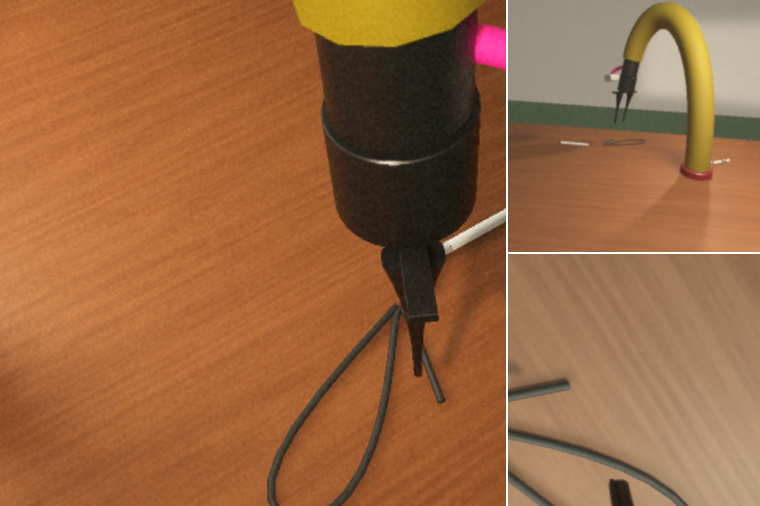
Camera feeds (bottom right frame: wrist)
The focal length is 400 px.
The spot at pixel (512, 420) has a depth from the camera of 22.2 cm.
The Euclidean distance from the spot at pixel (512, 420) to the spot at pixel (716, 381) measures 11.7 cm.
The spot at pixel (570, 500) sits 23.0 cm from the camera.
